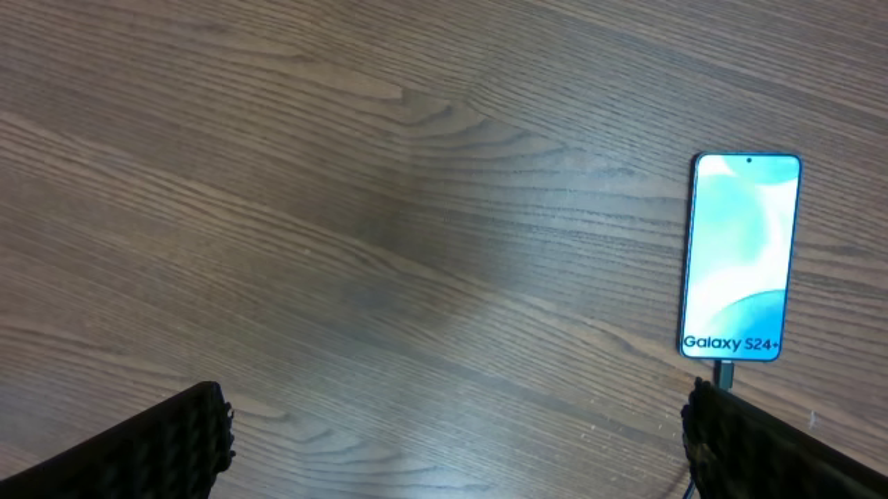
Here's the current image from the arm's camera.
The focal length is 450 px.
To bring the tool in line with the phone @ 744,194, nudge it right.
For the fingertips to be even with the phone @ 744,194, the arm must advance 24.5 centimetres.
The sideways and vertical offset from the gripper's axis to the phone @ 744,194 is 22.1 centimetres to the right and 3.6 centimetres down.
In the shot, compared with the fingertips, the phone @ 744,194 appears higher.
